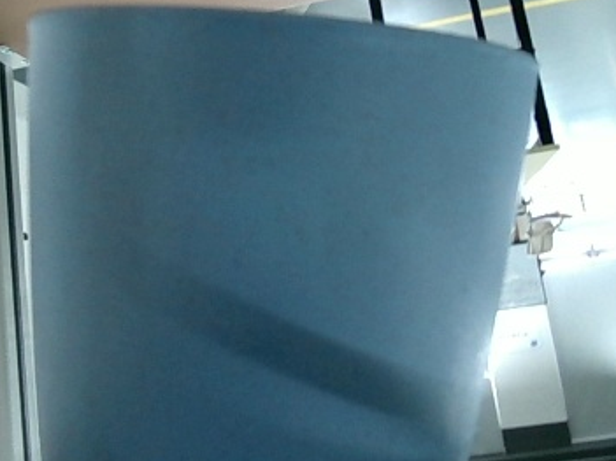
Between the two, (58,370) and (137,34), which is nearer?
(137,34)

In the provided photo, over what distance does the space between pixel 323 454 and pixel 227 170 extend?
0.039 m

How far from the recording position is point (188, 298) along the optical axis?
0.084m

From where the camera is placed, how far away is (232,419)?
87 mm

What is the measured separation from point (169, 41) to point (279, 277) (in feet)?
0.100

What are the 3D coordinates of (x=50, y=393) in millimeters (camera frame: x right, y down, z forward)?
(-37, 23, 100)

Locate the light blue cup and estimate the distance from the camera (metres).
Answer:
(272, 277), 0.083 metres

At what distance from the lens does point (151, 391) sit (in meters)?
0.088

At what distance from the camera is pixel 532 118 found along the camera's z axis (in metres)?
0.099

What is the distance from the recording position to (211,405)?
87 mm

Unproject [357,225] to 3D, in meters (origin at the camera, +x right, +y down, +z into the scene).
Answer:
(0.006, -0.001, 0.083)

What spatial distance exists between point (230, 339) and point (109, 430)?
0.075ft

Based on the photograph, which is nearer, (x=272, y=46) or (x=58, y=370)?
(x=272, y=46)

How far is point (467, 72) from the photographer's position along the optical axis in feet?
0.274

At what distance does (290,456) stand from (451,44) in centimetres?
5.5

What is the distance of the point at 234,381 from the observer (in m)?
0.086

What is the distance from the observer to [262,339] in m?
0.085
